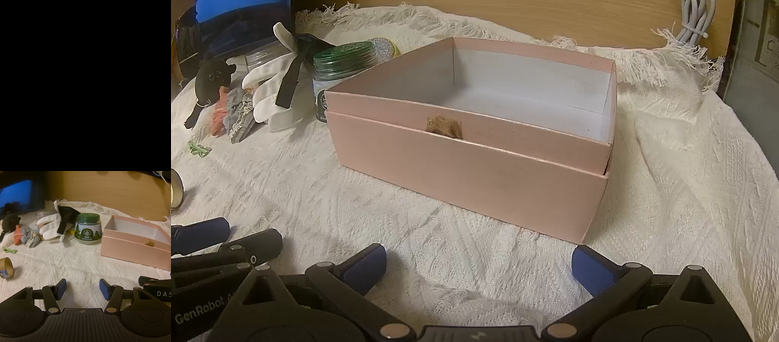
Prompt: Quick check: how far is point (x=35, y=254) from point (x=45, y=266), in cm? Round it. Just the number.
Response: 6

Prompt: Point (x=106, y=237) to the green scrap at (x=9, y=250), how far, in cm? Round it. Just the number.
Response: 30

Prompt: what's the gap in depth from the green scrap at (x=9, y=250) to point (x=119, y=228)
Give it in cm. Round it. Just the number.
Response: 13

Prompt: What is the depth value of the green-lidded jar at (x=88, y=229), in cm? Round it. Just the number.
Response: 29

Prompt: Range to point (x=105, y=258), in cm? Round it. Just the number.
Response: 25

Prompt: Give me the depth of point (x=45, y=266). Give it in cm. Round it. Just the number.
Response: 21

